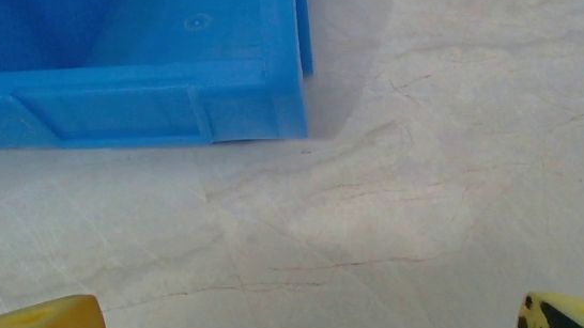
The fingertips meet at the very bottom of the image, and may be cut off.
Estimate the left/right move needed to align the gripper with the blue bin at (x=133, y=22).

0.113 m to the left

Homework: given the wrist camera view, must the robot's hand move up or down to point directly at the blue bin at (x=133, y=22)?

Up

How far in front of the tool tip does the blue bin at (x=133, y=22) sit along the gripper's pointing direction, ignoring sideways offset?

About 0.214 m

